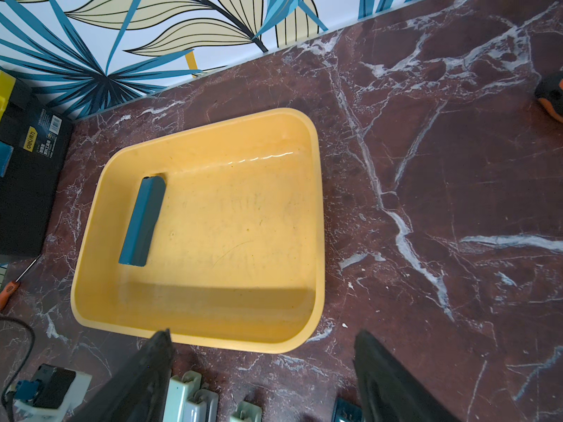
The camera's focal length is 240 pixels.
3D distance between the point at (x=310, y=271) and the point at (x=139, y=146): 310 mm
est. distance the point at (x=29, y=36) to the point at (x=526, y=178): 791 mm
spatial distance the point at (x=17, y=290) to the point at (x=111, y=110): 422 mm
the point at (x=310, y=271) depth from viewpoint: 294 mm
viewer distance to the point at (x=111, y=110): 531 mm
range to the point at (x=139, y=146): 351 mm
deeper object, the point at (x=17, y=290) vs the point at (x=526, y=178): the point at (x=17, y=290)
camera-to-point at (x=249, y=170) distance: 359 mm
